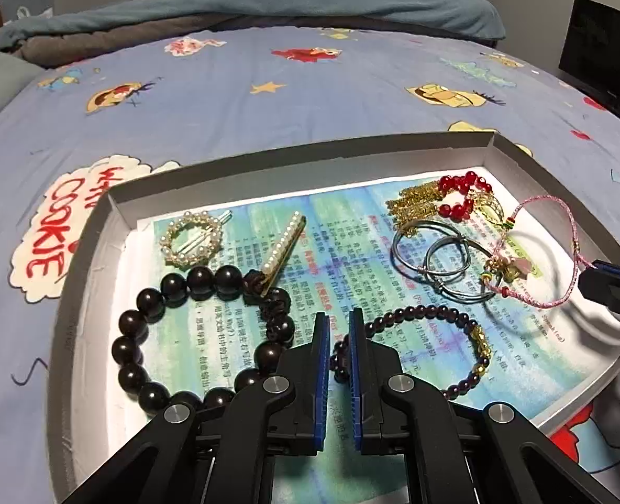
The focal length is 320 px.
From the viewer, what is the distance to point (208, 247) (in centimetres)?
18.0

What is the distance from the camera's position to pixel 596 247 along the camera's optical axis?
5.75 inches

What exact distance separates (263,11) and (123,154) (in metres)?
0.767

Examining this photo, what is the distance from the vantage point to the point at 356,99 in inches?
13.70

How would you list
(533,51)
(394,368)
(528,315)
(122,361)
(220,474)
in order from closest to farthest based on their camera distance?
(220,474), (394,368), (122,361), (528,315), (533,51)

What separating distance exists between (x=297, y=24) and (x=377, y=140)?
82.9 centimetres

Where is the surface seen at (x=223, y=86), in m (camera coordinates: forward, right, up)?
(0.385, -0.121, 0.221)

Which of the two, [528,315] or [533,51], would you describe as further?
[533,51]

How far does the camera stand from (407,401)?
2.69 inches

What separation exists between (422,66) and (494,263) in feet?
1.566

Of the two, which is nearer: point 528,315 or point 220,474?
point 220,474

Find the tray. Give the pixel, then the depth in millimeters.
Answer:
[85,263], 143 millimeters

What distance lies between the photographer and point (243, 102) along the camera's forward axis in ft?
1.115

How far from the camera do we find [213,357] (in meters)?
0.135

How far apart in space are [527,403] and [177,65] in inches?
25.22

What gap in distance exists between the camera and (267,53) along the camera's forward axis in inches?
20.36

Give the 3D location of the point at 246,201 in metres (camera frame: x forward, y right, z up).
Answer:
(0.206, -0.041, 0.033)

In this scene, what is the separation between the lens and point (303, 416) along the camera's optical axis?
0.070 m
